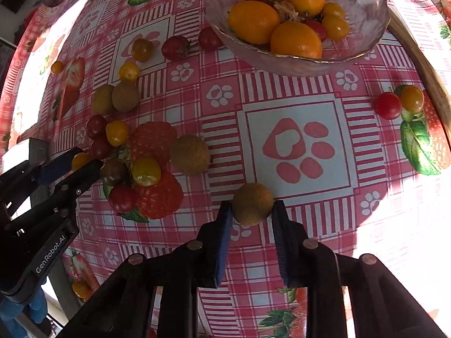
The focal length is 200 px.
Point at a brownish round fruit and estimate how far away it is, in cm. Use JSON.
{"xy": [253, 201], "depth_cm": 11.1}
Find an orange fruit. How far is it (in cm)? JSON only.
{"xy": [253, 21], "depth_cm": 10.8}
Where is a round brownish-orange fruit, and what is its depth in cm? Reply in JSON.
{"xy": [292, 38], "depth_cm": 10.0}
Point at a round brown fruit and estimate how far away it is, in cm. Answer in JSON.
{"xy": [113, 172], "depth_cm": 12.1}
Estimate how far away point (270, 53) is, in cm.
8.7
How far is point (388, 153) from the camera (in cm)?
12.1
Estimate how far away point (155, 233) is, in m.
0.12
